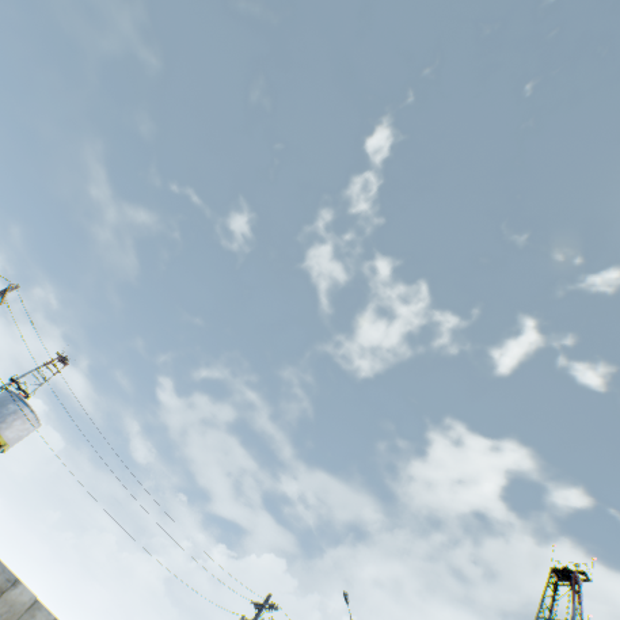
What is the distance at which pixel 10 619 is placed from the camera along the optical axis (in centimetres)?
1555

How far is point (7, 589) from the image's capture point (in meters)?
15.8

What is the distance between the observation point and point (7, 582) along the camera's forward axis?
15916 mm

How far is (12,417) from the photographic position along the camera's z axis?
32.0 meters

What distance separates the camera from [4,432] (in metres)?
31.4

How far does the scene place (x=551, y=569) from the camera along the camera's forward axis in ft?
146

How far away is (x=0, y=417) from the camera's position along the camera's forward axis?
31.5 meters
